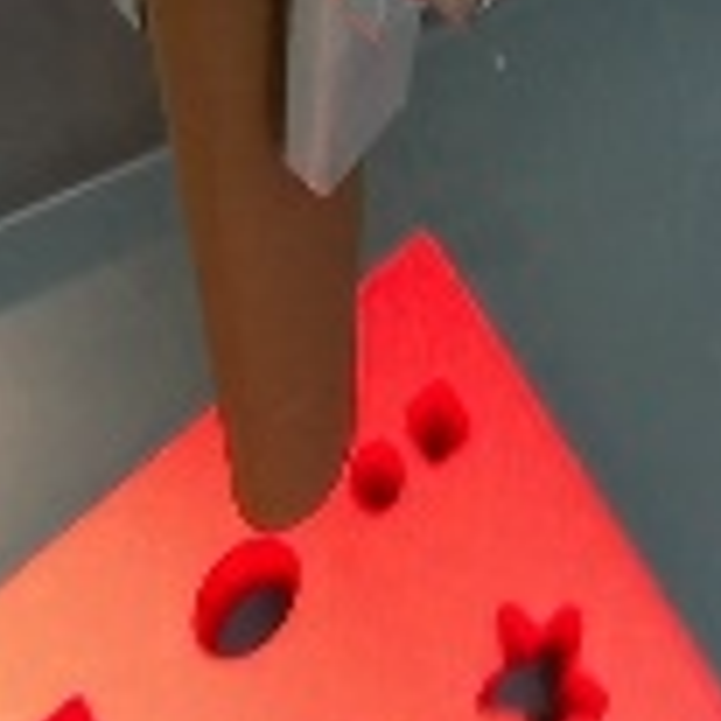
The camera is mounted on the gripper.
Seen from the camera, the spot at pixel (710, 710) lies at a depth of 35.0 centimetres.
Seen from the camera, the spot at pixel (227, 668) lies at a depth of 35.1 centimetres.
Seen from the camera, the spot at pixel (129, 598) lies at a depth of 35.7 centimetres.
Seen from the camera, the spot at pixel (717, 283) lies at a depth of 44.5 centimetres.
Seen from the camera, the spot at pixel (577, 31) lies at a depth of 47.9 centimetres.
